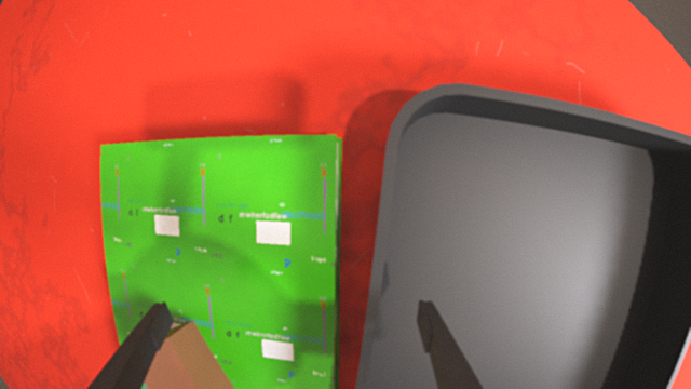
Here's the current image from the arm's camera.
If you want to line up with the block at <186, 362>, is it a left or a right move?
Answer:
left
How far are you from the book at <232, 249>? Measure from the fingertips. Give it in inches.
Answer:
1.7
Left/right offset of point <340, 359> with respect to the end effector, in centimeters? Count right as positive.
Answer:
+1.8
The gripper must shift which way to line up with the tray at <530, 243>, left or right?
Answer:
right
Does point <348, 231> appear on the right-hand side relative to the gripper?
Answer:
yes
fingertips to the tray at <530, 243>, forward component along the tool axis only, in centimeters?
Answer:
2.6
